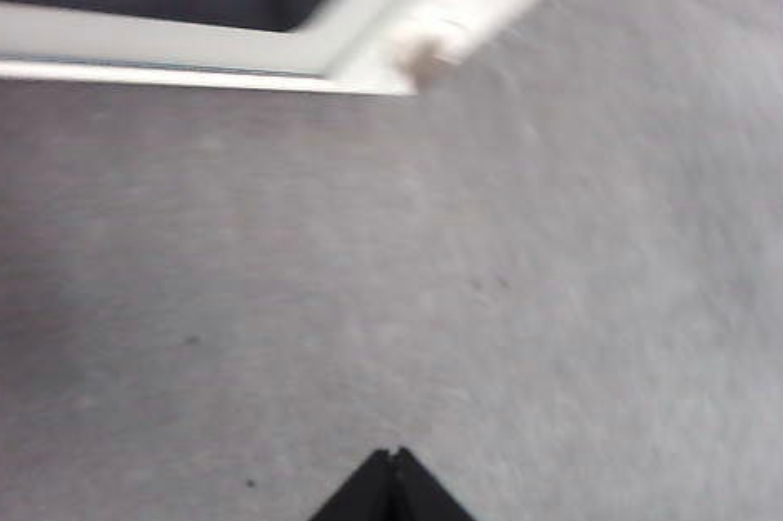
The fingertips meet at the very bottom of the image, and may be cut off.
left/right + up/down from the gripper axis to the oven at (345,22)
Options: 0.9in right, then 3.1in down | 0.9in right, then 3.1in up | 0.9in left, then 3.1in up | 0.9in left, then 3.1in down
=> 0.9in left, then 3.1in up
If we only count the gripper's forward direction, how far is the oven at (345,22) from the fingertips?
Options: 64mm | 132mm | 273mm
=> 273mm
